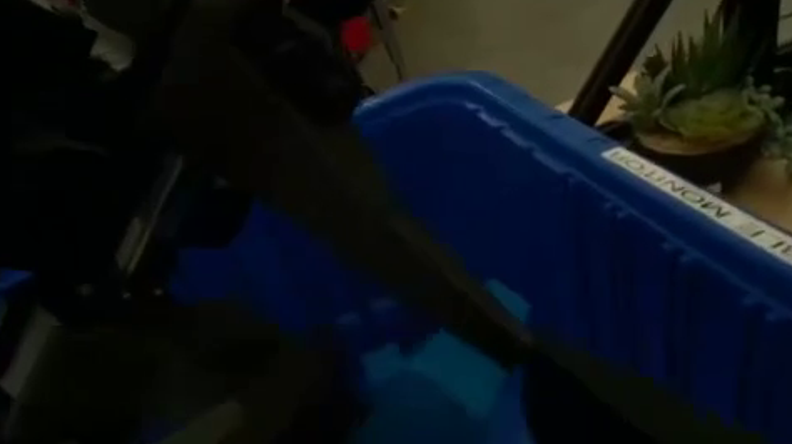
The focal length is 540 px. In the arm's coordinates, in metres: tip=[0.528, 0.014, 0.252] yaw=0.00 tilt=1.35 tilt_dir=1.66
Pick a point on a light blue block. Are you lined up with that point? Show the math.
Light blue block: at (435, 388)
Spot straight below the gripper: (440, 348)
Offset right in the picture ≈ -0.001 m
Offset up in the picture ≈ -0.011 m
Picture right, in the arm's axes = (cos(yaw), sin(yaw)) = (cos(0.00), sin(0.00)) = (1.000, 0.000)
Picture up, in the arm's axes = (-sin(yaw), cos(yaw)) = (0.000, 1.000)
Move = offset right * picture right + offset up * picture up = -0.001 * (1.000, 0.000) + (-0.011) * (0.000, 1.000) = (-0.001, -0.011) m
New position = tip + move = (0.528, 0.014) + (-0.001, -0.011) = (0.527, 0.003) m
Length of the move = sqrt((-0.001)^2 + (-0.011)^2) = 0.011 m
Lined up (within 0.02 m)? 0.011 < 0.02, so yes
